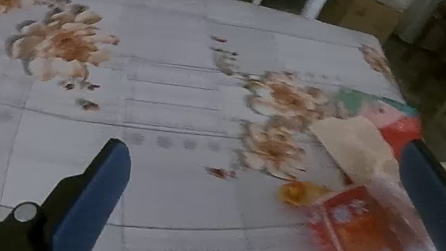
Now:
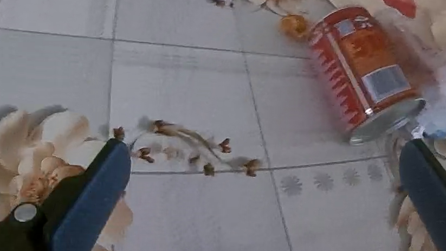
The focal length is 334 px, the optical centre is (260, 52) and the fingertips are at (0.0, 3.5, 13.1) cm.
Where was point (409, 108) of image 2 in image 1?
out of view
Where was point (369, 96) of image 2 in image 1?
out of view
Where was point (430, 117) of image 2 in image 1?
out of view
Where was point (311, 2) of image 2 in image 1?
[310, 156]
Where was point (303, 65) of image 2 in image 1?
[301, 234]
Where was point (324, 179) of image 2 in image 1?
out of view
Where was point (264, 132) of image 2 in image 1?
out of view
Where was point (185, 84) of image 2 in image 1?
out of view
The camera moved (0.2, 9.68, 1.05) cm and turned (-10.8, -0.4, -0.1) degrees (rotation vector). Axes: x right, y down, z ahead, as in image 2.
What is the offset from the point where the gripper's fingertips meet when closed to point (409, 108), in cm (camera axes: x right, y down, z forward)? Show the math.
Match in image 1: out of view, so can't triangulate
Estimated depth ≈ 21.9 cm
Right of the camera ≈ 10.7 cm
Down from the camera ≈ 4.0 cm
From the fingertips = (right, down, depth) - fingertips = (10.7, 4.0, 21.9) - (0.0, 3.5, 13.1) = (10.7, 0.5, 8.8) cm
Between the fingers? no
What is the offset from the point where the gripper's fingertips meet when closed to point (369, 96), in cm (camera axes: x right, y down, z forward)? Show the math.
Match in image 1: out of view, so can't triangulate
Estimated depth ≈ 20.6 cm
Right of the camera ≈ 7.0 cm
Down from the camera ≈ 2.9 cm
From the fingertips = (right, down, depth) - fingertips = (7.0, 2.9, 20.6) - (0.0, 3.5, 13.1) = (7.0, -0.6, 7.5) cm
Between the fingers? no
